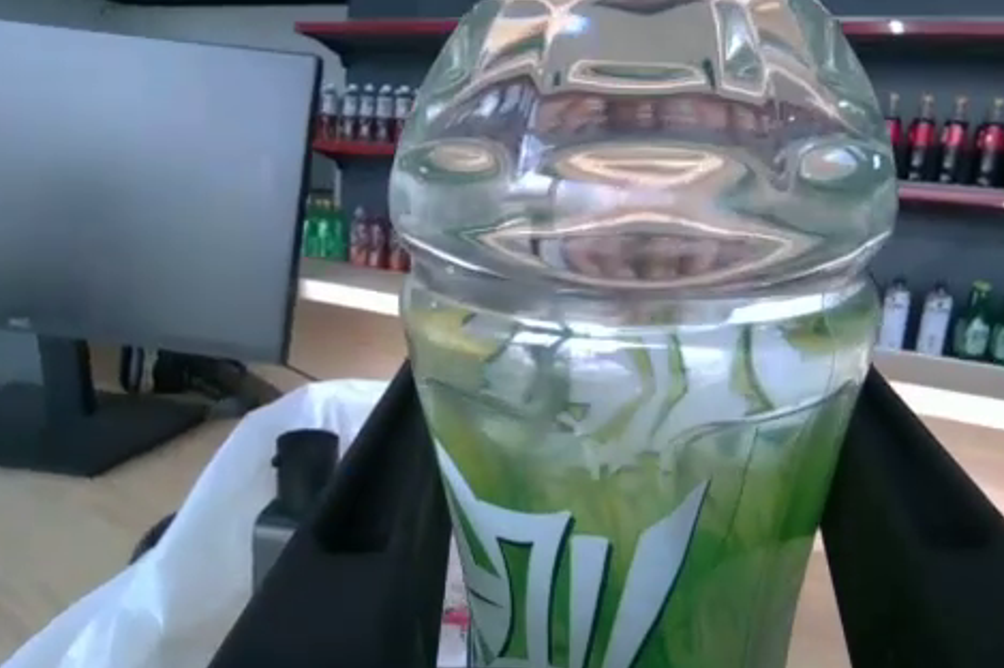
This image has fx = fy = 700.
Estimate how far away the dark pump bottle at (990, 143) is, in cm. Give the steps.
True span ≈ 20.0 cm
Edge pixels: (989, 185), (993, 100)
Span in pixels = √((993 − 989)² + (185 − 100)²) = 85 px
Depth = focal length × true span ÷ span in pixels = 700 × 20.0 ÷ 85 = 164.7 cm
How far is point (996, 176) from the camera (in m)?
1.612
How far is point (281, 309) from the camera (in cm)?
64.0
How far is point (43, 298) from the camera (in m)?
0.680
